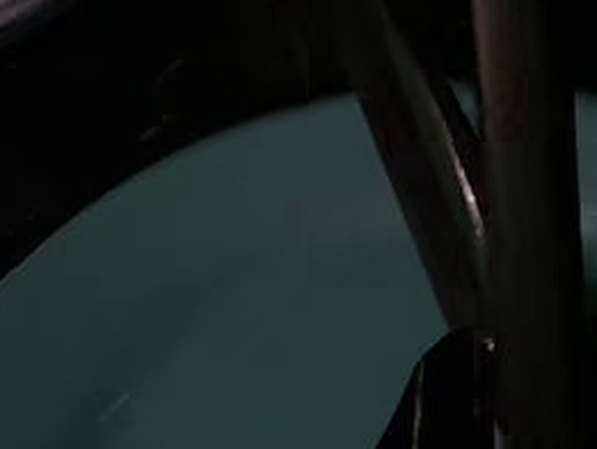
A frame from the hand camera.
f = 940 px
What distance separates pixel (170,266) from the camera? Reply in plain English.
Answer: From where the picture was taken, pixel (170,266) is about 22.5 cm away.
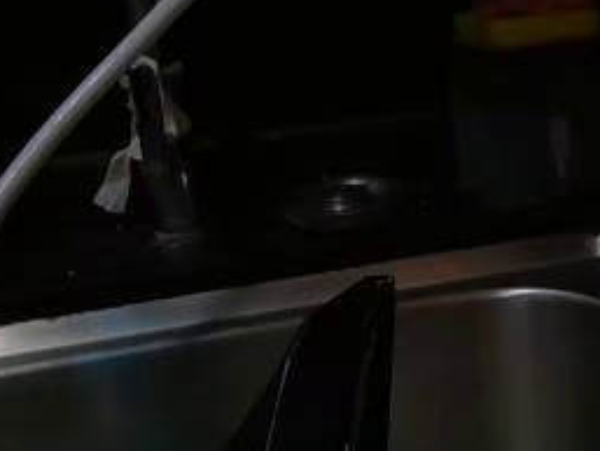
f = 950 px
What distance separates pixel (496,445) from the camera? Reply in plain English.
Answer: From where the picture was taken, pixel (496,445) is about 54.1 cm away.
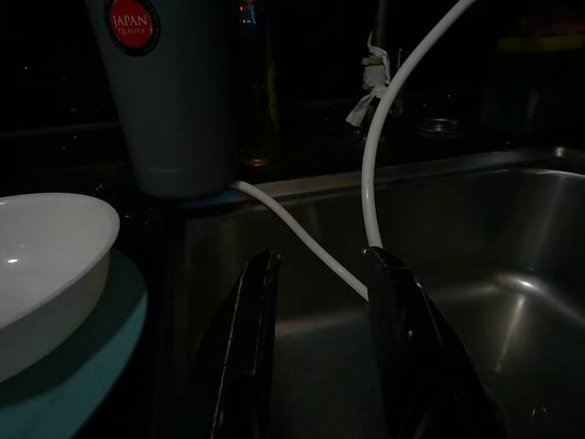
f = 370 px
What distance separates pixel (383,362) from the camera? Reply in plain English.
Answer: From where the picture was taken, pixel (383,362) is about 7.9 cm away.
